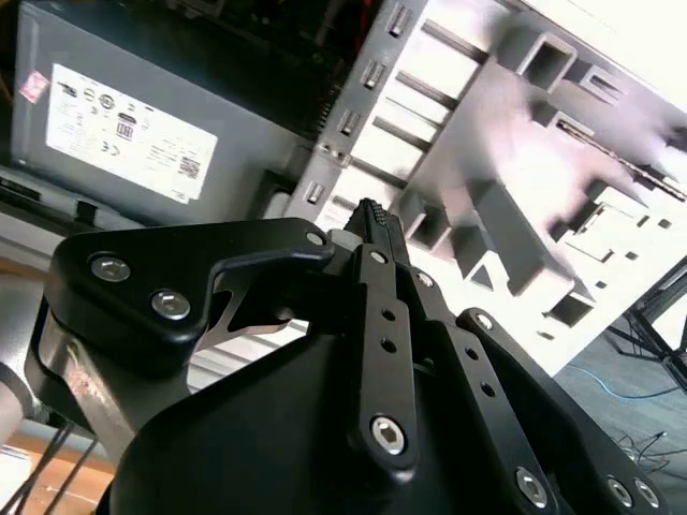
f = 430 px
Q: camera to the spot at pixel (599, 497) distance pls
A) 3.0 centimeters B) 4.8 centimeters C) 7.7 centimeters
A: C
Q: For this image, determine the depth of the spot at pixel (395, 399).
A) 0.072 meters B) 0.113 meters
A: A
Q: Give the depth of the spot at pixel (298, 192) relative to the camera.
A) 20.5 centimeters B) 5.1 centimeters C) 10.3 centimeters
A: A
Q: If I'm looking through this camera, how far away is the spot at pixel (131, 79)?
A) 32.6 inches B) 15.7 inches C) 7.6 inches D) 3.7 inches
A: C
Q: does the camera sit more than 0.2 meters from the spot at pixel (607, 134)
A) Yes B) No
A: A
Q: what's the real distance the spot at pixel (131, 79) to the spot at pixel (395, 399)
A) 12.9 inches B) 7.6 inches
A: B
